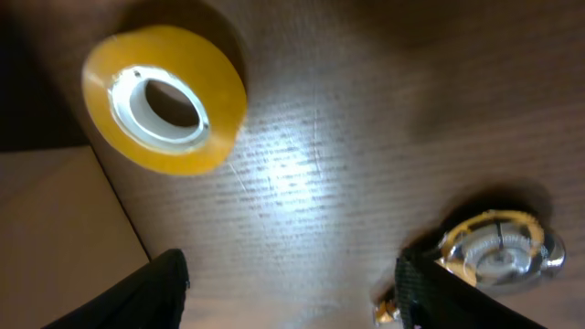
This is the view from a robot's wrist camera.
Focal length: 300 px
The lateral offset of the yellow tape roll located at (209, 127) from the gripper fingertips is 29 millimeters left.
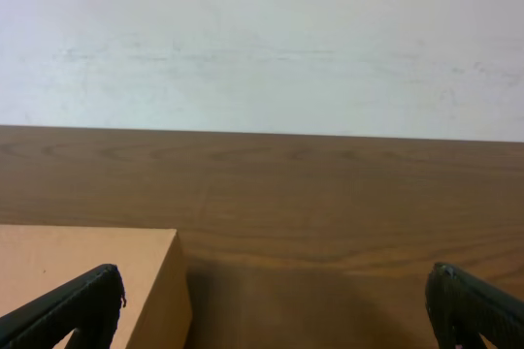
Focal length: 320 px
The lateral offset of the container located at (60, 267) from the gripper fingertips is 135 millimeters left.
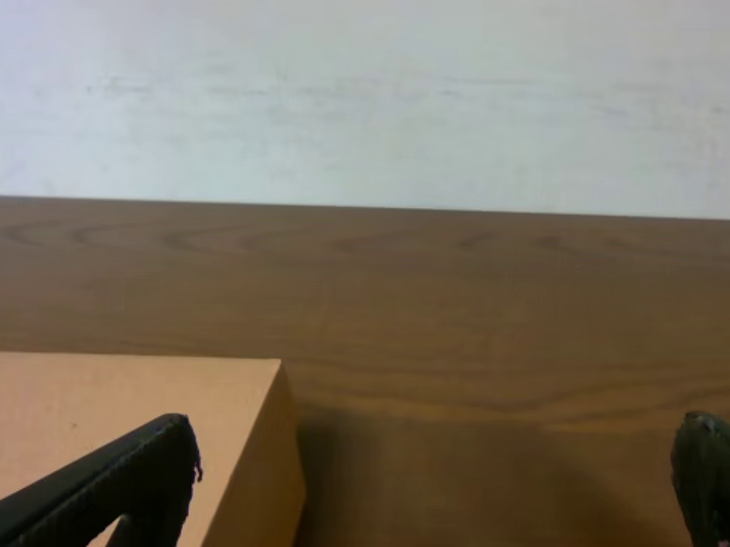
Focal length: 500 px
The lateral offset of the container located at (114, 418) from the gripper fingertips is 129 millimeters left.
